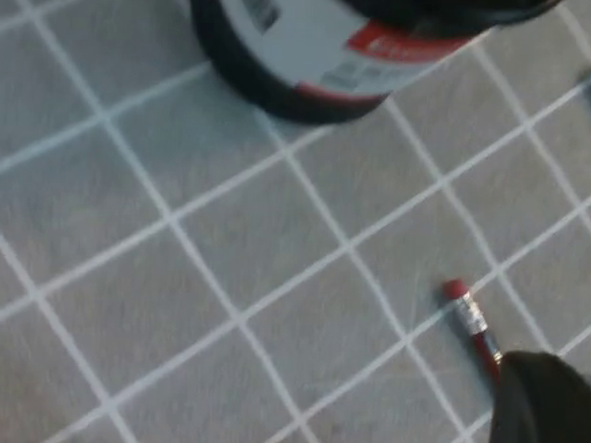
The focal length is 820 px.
**Give a pixel on the red pencil, and its distance along the optical axis in mm. If it isn't there, say "n/a".**
column 473, row 323, 283 mm

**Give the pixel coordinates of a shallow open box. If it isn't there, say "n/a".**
n/a

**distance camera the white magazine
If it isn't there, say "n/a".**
n/a

